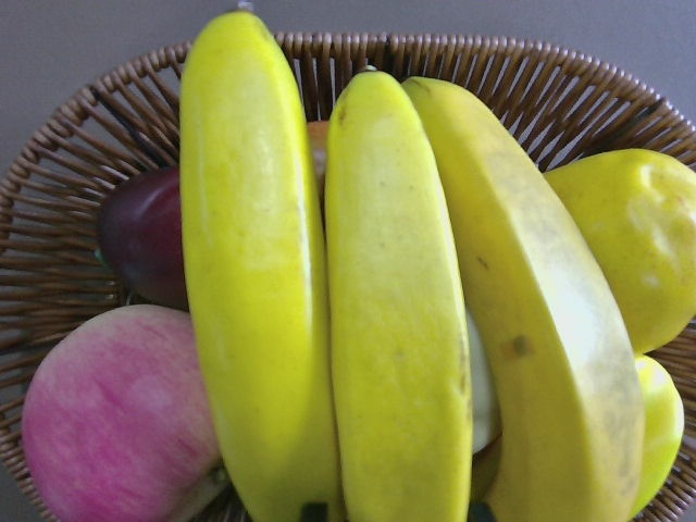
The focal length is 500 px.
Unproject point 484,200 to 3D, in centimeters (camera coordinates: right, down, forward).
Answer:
(4.0, -1.8, 15.0)

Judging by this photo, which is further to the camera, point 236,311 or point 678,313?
point 678,313

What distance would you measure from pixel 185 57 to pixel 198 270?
0.090m

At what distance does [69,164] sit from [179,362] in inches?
3.60

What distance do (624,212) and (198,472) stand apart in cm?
16.0

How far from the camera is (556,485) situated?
13.9cm

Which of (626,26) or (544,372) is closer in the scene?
(544,372)

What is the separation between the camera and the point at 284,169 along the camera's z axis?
0.440 feet

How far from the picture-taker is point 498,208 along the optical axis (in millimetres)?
148

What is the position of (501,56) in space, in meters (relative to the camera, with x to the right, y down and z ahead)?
(0.057, -0.075, 0.186)

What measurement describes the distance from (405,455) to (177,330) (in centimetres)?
8.8

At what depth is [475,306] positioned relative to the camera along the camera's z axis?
15.3cm

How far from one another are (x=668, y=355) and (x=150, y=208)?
226 millimetres

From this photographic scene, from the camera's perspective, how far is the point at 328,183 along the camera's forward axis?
14.1cm

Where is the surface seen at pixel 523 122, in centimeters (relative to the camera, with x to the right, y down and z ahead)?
(7.3, -5.8, 21.2)

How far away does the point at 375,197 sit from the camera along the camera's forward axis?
0.434 feet

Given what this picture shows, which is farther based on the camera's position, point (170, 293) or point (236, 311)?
point (170, 293)

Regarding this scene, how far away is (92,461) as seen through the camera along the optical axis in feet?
0.493

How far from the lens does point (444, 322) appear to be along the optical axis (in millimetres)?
127

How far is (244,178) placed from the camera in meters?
0.130

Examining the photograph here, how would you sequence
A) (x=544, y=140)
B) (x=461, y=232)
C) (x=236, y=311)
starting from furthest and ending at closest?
(x=544, y=140) > (x=461, y=232) > (x=236, y=311)

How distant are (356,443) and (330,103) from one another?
0.131 meters

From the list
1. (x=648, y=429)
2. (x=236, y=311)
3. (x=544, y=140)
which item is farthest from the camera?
(x=544, y=140)
